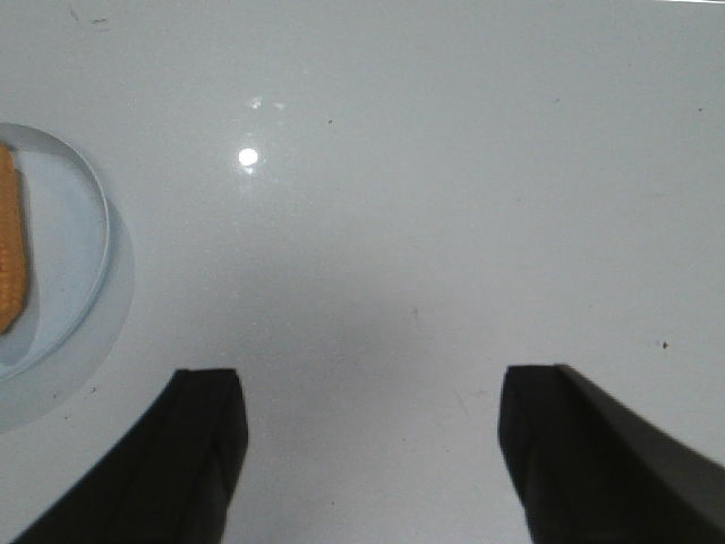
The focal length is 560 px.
Between the spot at pixel (585, 35) and the spot at pixel (73, 350), which is at greater depth? The spot at pixel (585, 35), it's more distant.
depth of the spot at pixel (342, 379) Around 33.8cm.
distance from camera to the spot at pixel (253, 359)? 34.2cm, roughly.
how far is the spot at pixel (342, 379) from the spot at pixel (73, 350) in real life I get 16.7cm.
how far away is the spot at pixel (176, 275) from the camera in this shot 36.1cm or so.
